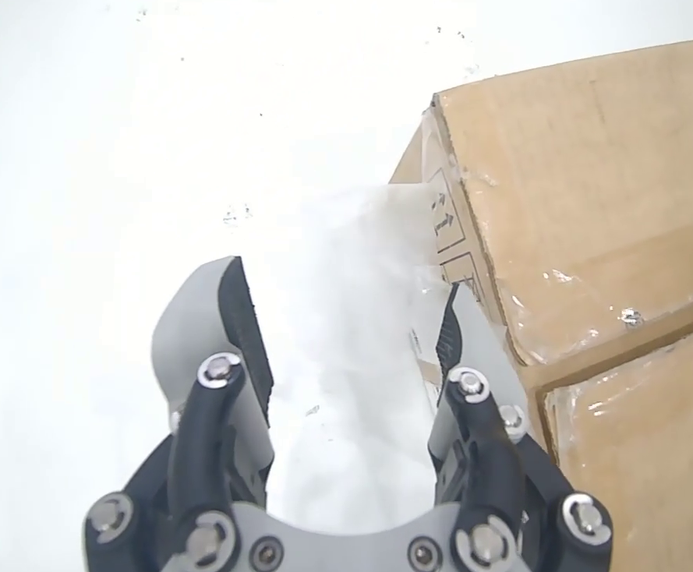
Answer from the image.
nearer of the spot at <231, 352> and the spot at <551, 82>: The spot at <231, 352>
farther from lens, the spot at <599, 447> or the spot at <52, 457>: The spot at <52, 457>
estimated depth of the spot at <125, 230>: 0.292 m
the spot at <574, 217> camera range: 0.154 m
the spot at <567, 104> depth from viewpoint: 0.157 m
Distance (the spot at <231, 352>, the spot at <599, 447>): 0.143 m
